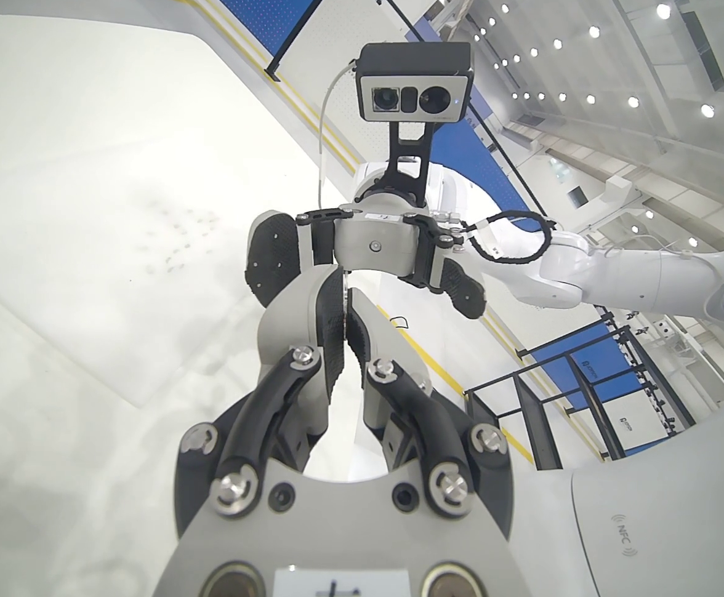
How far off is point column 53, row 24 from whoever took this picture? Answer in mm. 269
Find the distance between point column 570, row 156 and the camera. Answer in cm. 527.1
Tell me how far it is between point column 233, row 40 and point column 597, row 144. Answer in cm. 605.7
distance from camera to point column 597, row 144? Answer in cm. 512.9
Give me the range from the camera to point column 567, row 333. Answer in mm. 3758
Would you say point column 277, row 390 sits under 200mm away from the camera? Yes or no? yes
